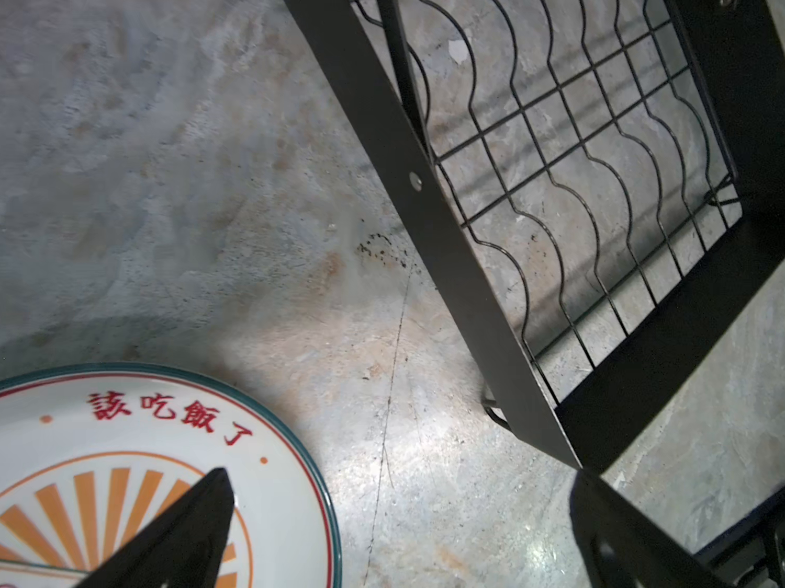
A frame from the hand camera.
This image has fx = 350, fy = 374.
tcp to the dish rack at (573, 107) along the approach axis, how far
209 mm
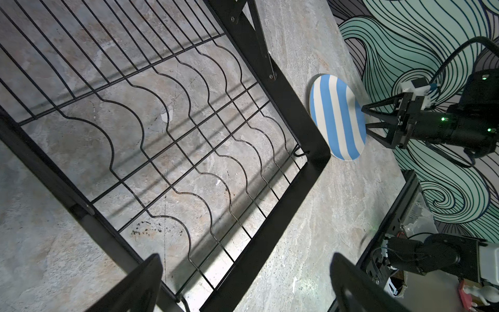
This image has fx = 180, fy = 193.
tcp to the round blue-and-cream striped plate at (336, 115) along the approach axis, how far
363 mm
